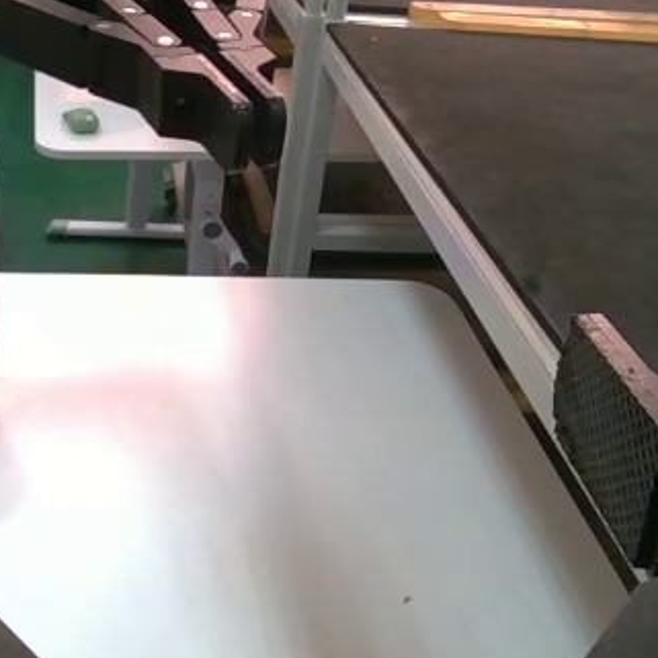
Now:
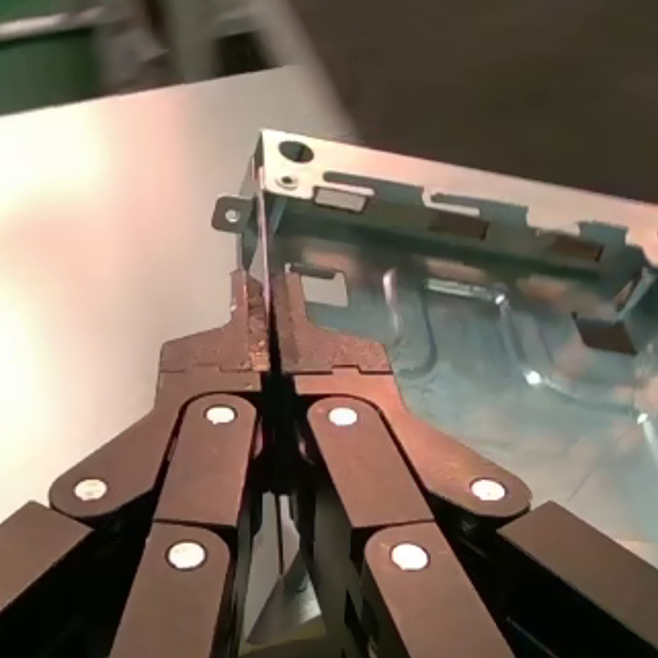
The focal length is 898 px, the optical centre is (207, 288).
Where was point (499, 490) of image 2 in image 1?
on the gripper
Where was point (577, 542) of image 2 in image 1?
on the gripper
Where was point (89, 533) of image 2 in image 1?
on the gripper
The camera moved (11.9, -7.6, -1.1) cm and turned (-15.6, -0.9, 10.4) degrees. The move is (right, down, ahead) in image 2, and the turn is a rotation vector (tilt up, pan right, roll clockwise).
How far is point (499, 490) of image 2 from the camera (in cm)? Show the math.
In image 1: it moves with the camera, so can't triangulate
Depth ≈ 10.2 cm
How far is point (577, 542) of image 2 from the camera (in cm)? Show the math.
In image 1: it moves with the camera, so can't triangulate
Depth ≈ 9.3 cm
